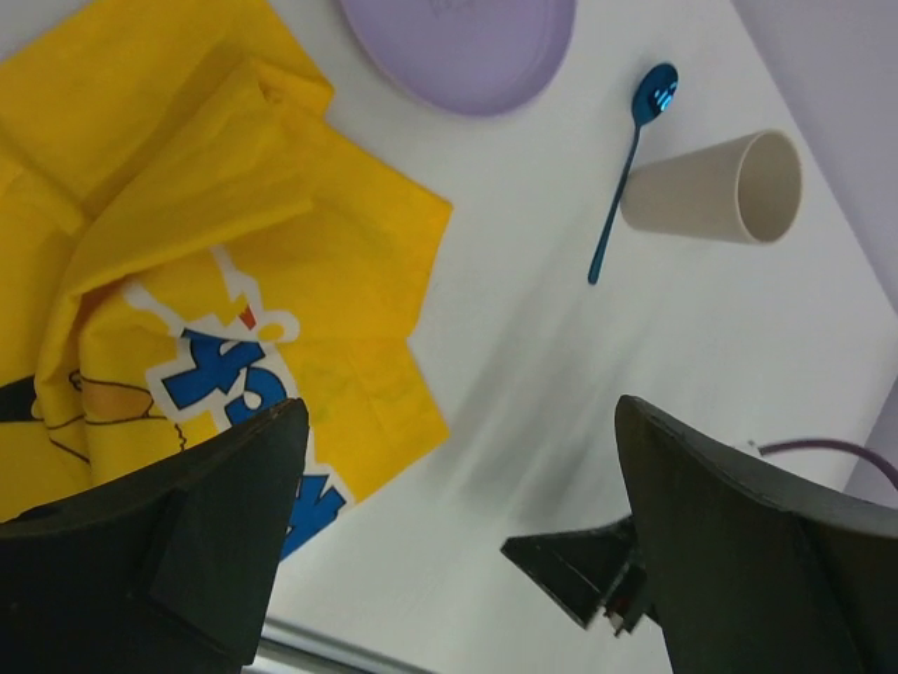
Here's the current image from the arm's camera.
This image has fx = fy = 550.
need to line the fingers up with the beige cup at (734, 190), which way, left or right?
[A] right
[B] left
[A] right
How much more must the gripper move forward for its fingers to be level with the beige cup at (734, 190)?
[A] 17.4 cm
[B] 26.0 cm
[B] 26.0 cm
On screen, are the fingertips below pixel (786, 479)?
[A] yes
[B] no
[B] no
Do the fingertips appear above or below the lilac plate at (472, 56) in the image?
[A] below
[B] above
[A] below
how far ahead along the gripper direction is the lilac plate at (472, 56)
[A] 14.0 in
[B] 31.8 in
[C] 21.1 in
[A] 14.0 in
